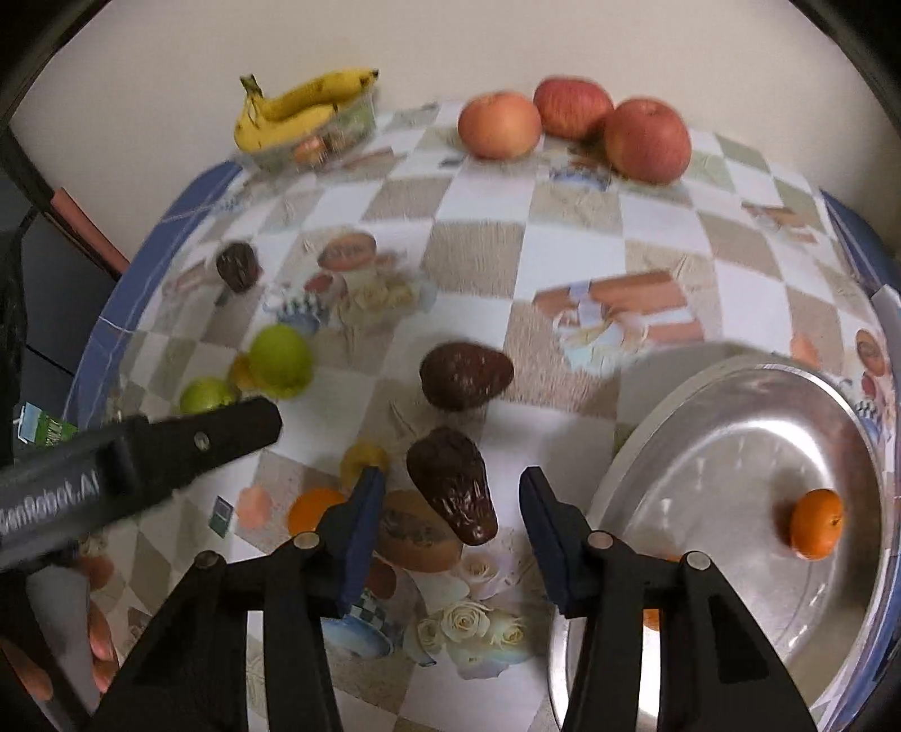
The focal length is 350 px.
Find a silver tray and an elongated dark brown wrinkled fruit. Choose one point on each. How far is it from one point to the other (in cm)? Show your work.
Silver tray: pixel (711, 473), depth ≈ 13.7 cm
Elongated dark brown wrinkled fruit: pixel (445, 466), depth ≈ 14.4 cm
Offset in the image plane ≈ 13.8 cm
Depth offset = 14.4 - 13.7 = 0.7 cm
Distance = √(offset in the image plane² + depth offset²) = √(13.8² + 0.7²) = 13.8 cm
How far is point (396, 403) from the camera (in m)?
0.192
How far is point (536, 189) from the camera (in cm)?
22.8
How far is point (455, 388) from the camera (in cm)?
16.0
